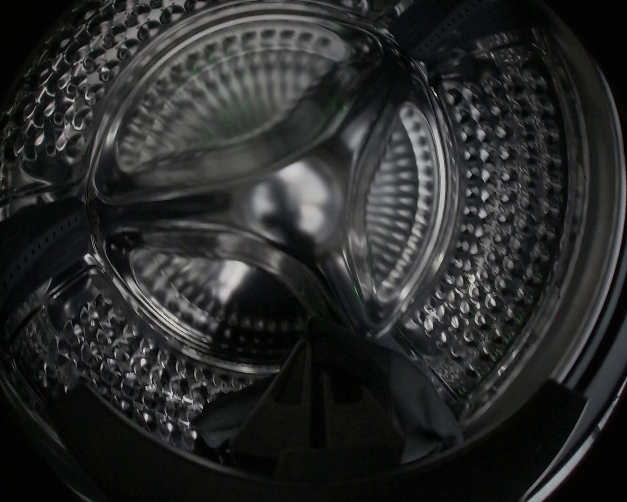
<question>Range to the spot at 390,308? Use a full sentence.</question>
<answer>The range from the camera to the spot at 390,308 is 10.1 inches.</answer>
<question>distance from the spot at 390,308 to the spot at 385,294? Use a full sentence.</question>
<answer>distance from the spot at 390,308 to the spot at 385,294 is roughly 1.0 inches</answer>
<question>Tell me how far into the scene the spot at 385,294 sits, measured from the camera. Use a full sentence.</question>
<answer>The spot at 385,294 has a depth from the camera of 10.0 inches.</answer>
